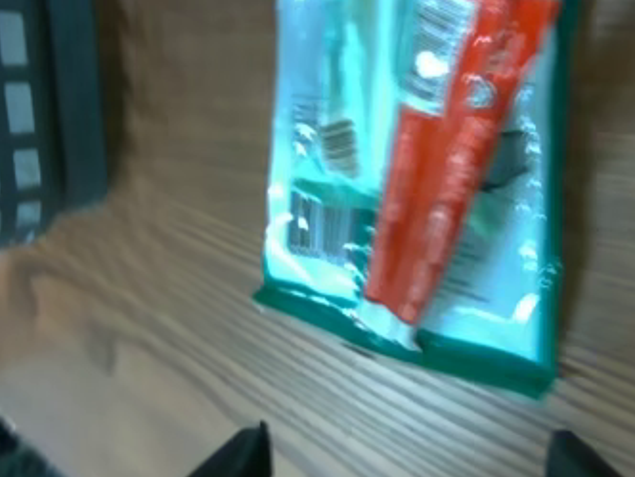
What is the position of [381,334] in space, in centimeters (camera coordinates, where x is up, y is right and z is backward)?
(-3.6, 2.5, -23.3)

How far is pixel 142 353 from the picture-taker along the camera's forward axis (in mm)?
432

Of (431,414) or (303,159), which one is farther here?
(431,414)

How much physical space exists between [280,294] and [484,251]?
0.108 meters

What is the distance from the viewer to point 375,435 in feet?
0.954

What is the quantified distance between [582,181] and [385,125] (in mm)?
68

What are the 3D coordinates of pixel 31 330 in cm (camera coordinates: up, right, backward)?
(-7.7, -23.7, -56.1)

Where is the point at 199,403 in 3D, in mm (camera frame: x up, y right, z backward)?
(-100, -70, -394)

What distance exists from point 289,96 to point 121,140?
0.170m

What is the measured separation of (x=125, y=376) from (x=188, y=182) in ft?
0.575

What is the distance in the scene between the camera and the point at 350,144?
0.683 ft

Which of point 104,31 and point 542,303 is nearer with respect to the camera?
point 542,303

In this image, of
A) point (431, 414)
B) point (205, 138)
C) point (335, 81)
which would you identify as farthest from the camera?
point (205, 138)

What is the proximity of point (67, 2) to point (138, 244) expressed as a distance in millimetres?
144

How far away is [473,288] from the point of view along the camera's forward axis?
21.9 centimetres

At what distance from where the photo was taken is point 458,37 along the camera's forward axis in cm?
14.6

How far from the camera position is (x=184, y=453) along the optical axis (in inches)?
16.57

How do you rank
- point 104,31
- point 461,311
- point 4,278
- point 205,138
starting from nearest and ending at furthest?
point 461,311 → point 205,138 → point 104,31 → point 4,278

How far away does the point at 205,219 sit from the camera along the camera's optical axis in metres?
0.349

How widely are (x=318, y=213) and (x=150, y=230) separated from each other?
0.167 m

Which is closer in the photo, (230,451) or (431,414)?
(230,451)

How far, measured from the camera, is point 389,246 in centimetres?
20.5

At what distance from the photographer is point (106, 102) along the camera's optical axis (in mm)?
396
